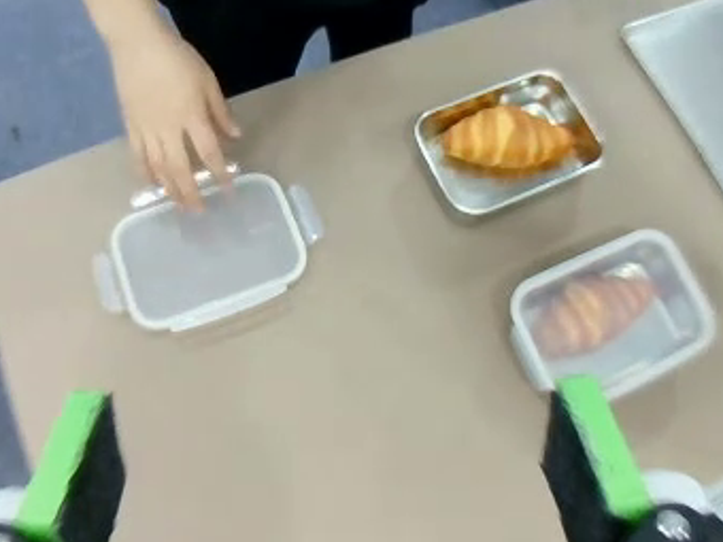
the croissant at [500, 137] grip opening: 6.9 cm
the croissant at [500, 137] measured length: 14.0 cm
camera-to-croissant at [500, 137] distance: 79.0 cm
